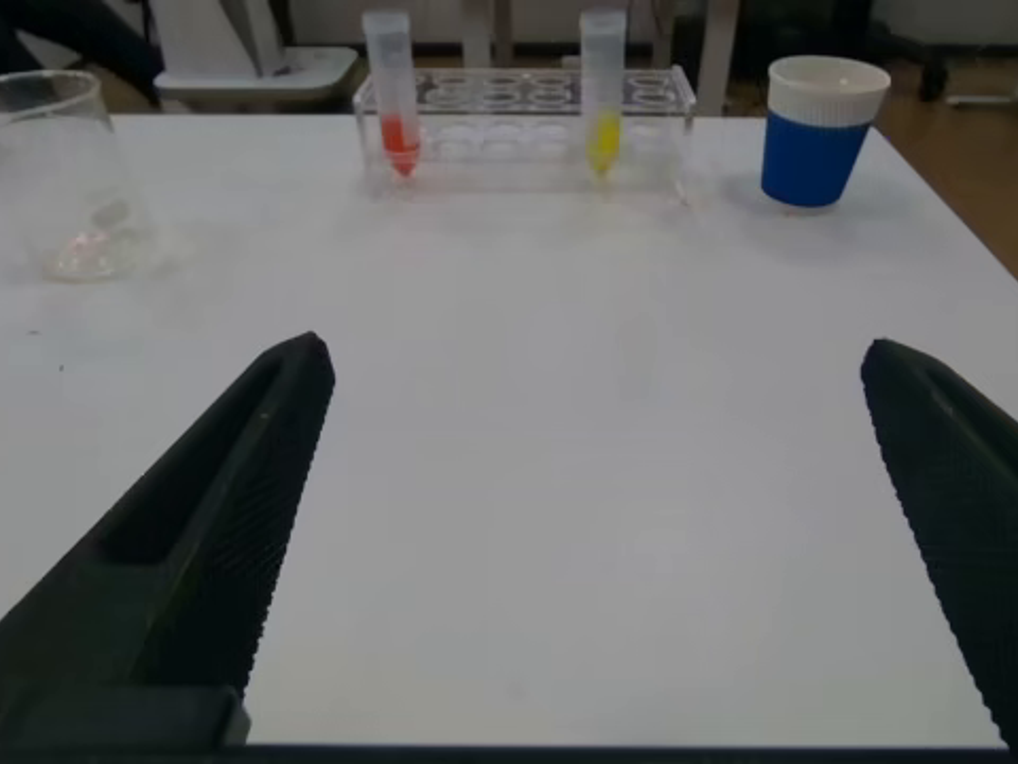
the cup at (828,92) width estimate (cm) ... 7
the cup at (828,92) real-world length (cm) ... 10
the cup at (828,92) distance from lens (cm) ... 44
